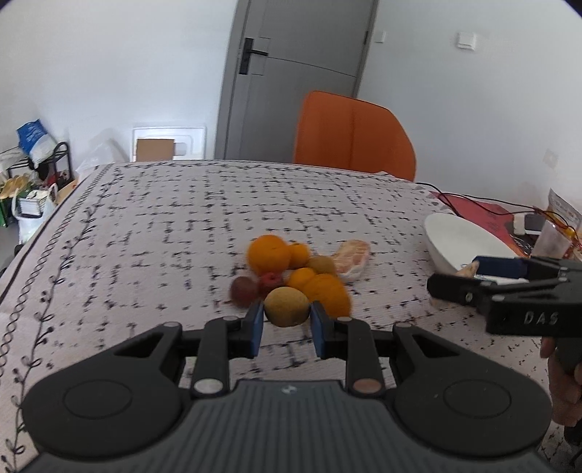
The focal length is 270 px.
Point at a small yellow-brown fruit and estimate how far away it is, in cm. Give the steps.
Pixel: (322, 265)
Edges: (307, 263), (334, 265)
Span in pixels = sqrt((334 - 307)^2 + (265 - 263)^2) = 27 px
Physical span: about 2.6 cm
Distance = focal length * physical span / span in pixels = 270 * 2.6 / 27 = 26.0 cm
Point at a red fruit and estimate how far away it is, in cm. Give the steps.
Pixel: (243, 288)
Edges: (233, 301), (253, 280)
Span in pixels = sqrt((253 - 233)^2 + (301 - 280)^2) = 29 px
Physical span: about 2.3 cm
Distance = focal length * physical span / span in pixels = 270 * 2.3 / 29 = 21.4 cm
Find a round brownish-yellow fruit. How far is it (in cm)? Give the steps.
Pixel: (286, 304)
Edges: (286, 287), (286, 326)
Span in pixels = 326 - 287 = 39 px
Physical span: about 2.3 cm
Distance = focal length * physical span / span in pixels = 270 * 2.3 / 39 = 15.9 cm
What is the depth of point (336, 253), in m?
0.29
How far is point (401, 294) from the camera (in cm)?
25.8
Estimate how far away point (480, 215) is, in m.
0.57
